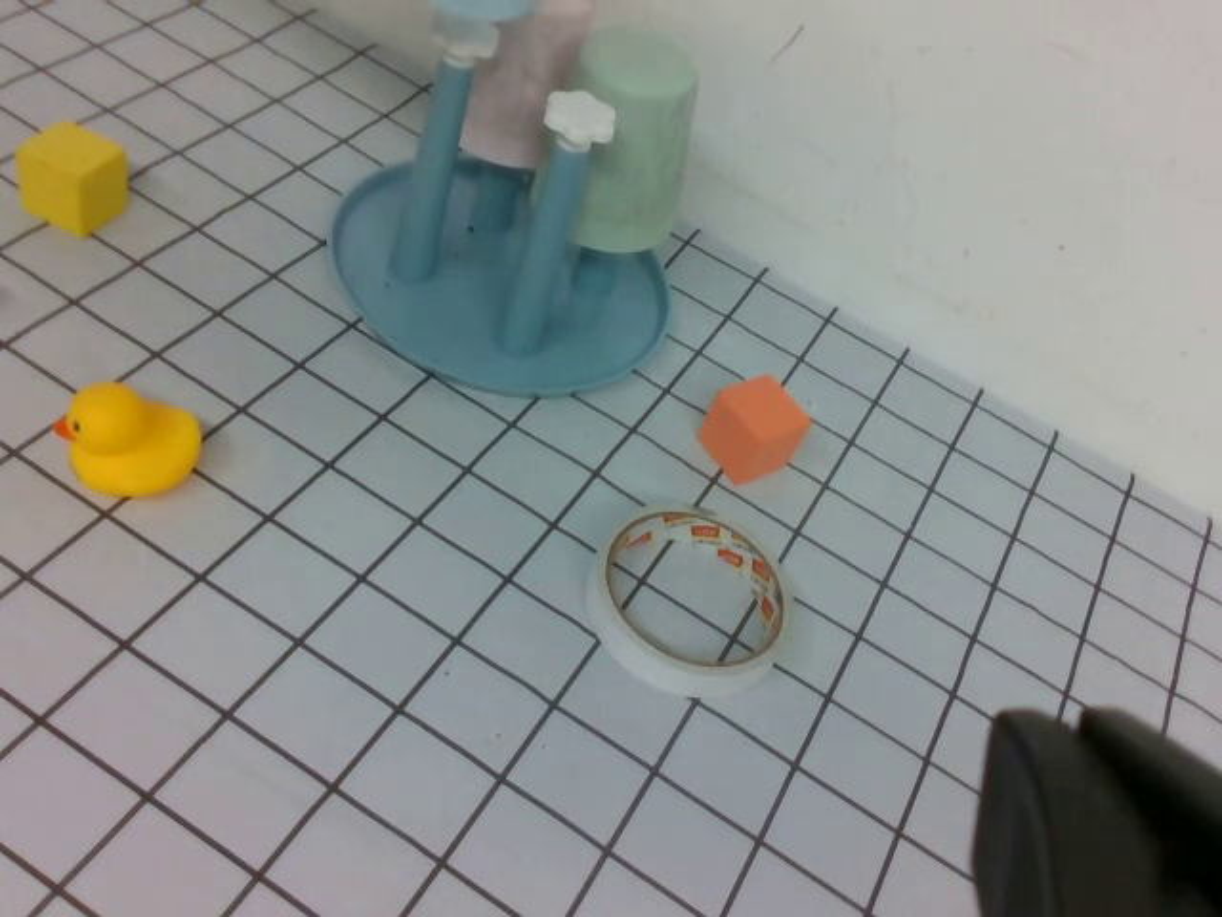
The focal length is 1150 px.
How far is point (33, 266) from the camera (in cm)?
54.7
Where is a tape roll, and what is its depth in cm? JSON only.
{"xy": [680, 677], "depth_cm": 49.0}
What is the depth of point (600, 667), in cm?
49.4
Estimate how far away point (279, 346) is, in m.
0.56
